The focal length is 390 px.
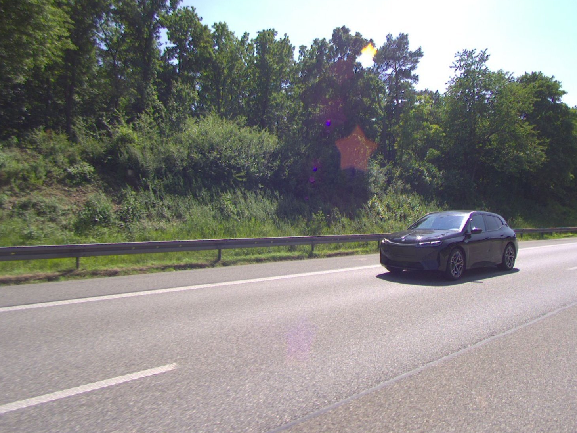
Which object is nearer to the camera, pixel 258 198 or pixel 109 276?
pixel 109 276

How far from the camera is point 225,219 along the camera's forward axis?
17.3 m

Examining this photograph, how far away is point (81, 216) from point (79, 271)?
5121mm

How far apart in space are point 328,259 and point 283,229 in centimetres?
526

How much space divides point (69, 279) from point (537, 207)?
47.6m

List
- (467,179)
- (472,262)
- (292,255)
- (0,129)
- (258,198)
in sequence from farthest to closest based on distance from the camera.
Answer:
(467,179)
(0,129)
(258,198)
(292,255)
(472,262)

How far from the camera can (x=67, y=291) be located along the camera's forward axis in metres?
7.91

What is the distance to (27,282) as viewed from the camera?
907cm

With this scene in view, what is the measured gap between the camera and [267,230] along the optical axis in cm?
1756

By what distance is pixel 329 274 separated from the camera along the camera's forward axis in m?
9.98

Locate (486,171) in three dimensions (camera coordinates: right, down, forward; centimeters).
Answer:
(2232, -490, 4376)

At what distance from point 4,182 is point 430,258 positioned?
1502 cm

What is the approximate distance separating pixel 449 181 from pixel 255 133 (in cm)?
1838

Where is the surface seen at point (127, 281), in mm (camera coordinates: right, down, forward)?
(-3658, 1421, 9056)

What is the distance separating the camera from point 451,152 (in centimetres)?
3916

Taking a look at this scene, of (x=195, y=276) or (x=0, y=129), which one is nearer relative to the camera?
(x=195, y=276)

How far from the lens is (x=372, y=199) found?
2535 cm

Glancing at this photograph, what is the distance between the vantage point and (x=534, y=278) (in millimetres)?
9388

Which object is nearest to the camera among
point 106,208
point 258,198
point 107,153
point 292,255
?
point 292,255

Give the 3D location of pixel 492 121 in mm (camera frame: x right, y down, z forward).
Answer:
(18314, -8225, 34854)

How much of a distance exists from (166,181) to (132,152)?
1908 millimetres

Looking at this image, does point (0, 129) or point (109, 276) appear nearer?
point (109, 276)

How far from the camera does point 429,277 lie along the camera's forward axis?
377 inches
